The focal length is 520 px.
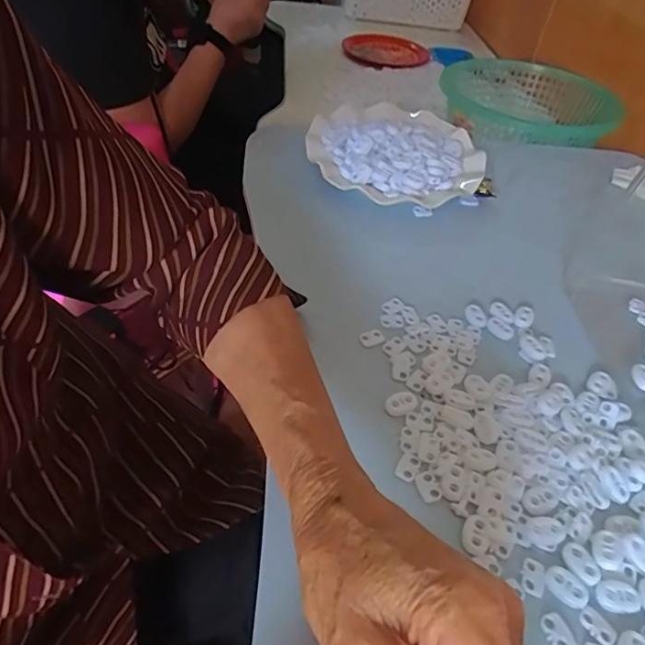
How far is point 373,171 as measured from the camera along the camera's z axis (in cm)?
50.4

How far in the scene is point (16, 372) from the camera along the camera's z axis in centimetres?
26.9

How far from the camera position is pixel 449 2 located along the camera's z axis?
1226 millimetres

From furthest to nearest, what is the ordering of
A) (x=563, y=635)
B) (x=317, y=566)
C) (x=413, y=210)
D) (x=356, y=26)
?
(x=356, y=26), (x=413, y=210), (x=563, y=635), (x=317, y=566)

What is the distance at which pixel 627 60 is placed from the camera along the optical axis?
93.6 cm

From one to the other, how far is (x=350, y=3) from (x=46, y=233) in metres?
1.196

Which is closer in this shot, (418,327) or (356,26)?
(418,327)

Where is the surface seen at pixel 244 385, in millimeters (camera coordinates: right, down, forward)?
(-43, 35, 287)

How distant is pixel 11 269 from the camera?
0.243 m

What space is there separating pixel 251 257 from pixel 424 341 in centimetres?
14.4

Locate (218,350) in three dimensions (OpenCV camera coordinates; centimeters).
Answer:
(-6.0, 1.6, 30.2)

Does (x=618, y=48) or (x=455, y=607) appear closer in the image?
(x=455, y=607)

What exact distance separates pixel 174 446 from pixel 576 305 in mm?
354

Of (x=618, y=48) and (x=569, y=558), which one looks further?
(x=618, y=48)

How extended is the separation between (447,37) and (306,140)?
2.997 feet

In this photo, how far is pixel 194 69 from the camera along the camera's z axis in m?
0.877

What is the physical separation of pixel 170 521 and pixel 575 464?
0.291 metres

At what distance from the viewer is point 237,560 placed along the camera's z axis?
416 mm

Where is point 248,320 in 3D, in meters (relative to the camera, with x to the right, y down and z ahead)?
(-0.042, -0.001, 0.296)

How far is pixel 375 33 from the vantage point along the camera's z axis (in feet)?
3.761

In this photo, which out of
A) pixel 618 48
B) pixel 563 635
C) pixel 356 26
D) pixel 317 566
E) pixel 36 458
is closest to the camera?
pixel 317 566

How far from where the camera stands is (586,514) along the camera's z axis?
0.983 feet
